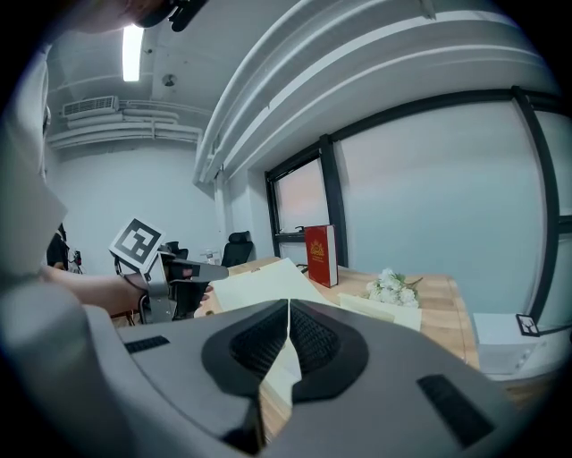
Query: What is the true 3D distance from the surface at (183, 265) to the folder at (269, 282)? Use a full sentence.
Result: The vector from the surface at (183, 265) to the folder at (269, 282) has a length of 12.3 inches.
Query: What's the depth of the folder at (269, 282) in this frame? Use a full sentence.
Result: From where the picture was taken, the folder at (269, 282) is about 17.5 inches away.
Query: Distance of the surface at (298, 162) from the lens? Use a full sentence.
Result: The surface at (298, 162) has a depth from the camera of 51.5 inches.
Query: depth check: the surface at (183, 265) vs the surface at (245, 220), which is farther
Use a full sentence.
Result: Comparing how far the surface at (183, 265) and the surface at (245, 220) are from the camera, the farther is the surface at (245, 220).
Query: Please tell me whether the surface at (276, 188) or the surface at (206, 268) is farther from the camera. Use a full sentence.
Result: Checking the surface at (276, 188) against the surface at (206, 268), the farther from the camera turns out to be the surface at (276, 188).
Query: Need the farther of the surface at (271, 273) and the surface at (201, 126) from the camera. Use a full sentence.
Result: Comparing the surface at (201, 126) and the surface at (271, 273), the more distant object is the surface at (201, 126).
